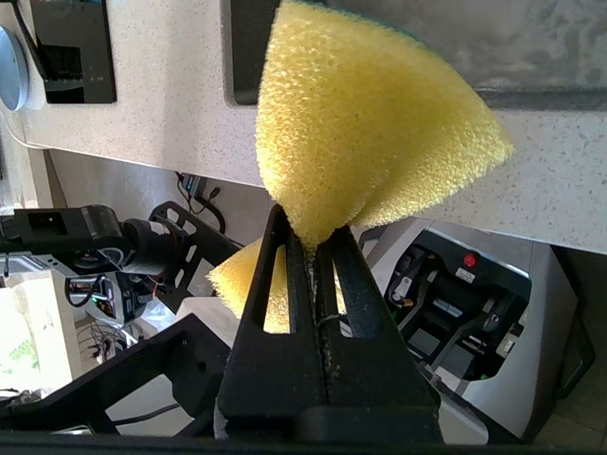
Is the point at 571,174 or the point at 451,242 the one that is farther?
the point at 451,242

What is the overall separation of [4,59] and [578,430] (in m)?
1.781

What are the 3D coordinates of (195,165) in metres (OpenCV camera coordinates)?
(-0.162, -0.093, 0.594)

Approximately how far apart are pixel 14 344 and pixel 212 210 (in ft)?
3.218

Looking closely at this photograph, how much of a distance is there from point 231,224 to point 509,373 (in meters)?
1.286

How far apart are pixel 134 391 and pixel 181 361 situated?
0.158 feet

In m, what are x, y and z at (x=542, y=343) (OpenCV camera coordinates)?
(0.534, 0.261, 0.960)

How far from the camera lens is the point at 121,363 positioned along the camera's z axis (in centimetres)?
28.4

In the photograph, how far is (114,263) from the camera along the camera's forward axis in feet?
1.864

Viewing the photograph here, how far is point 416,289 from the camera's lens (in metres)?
1.141

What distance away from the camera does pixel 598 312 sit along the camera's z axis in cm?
109.7

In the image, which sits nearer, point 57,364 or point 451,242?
point 451,242

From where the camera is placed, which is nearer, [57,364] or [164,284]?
[164,284]

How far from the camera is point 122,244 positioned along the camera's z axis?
54.7 cm

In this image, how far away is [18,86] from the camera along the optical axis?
88.5cm

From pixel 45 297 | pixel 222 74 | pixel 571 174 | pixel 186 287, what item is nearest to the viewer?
pixel 571 174

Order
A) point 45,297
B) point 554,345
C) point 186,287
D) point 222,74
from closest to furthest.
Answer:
point 222,74 < point 186,287 < point 554,345 < point 45,297

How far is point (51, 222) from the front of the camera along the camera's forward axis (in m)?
0.490

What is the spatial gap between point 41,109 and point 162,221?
517 millimetres

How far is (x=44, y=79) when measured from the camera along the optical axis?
0.827 metres

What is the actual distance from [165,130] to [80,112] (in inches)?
11.63

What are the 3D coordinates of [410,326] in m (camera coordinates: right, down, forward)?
(0.266, 0.249, 1.055)

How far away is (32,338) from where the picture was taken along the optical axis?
1423 millimetres
